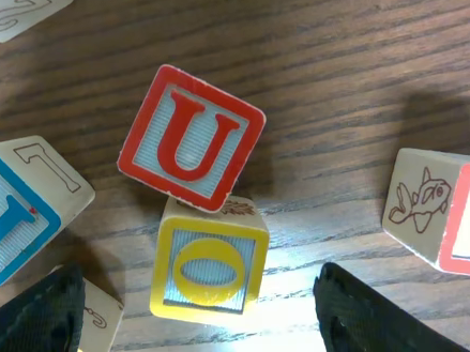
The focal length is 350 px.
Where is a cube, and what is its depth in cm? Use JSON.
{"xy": [209, 264], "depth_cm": 9.4}
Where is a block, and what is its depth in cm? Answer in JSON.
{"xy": [461, 200], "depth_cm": 9.0}
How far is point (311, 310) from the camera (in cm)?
12.8
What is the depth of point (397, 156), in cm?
11.7
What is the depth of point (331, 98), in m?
0.116
